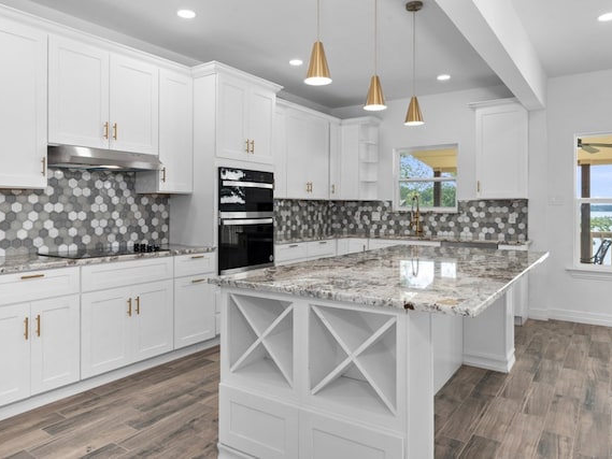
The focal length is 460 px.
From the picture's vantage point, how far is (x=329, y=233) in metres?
6.72

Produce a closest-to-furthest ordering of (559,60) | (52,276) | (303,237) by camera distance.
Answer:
1. (52,276)
2. (559,60)
3. (303,237)

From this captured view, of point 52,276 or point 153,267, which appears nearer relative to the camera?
point 52,276

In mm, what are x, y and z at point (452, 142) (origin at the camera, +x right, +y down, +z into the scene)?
(1828, -1090, 5787)

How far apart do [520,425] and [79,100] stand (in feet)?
11.6

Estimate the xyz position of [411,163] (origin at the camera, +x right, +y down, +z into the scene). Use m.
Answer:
(1.41, -0.88, 6.21)

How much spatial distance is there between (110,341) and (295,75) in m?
3.37

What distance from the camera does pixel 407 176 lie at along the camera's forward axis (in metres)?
6.22

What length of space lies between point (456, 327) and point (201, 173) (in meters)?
2.44

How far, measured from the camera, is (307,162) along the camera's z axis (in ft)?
18.4

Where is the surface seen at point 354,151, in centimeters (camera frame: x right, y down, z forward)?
(64, -104, 608)

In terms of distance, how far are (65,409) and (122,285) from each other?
0.86 metres

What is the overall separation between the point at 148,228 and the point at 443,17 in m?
3.02

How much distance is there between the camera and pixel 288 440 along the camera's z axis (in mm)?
1960

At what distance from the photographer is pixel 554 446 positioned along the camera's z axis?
241 centimetres

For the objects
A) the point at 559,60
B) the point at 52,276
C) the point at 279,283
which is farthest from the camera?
the point at 559,60

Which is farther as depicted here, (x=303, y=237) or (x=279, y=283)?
(x=303, y=237)

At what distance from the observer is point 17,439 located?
95.7 inches

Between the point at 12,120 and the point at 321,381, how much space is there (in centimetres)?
250

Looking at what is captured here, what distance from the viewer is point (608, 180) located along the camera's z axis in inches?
201

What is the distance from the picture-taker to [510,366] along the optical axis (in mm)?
3568

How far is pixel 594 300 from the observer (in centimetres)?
511

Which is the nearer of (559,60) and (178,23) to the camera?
(178,23)
